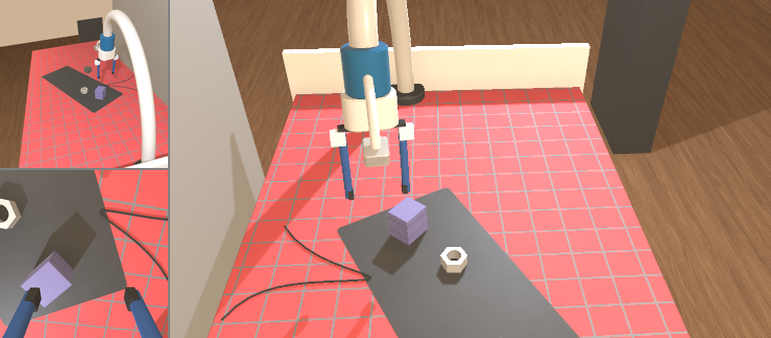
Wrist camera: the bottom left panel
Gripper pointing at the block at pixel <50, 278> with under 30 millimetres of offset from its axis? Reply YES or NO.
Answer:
NO
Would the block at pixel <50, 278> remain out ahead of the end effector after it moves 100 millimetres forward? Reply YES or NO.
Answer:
NO
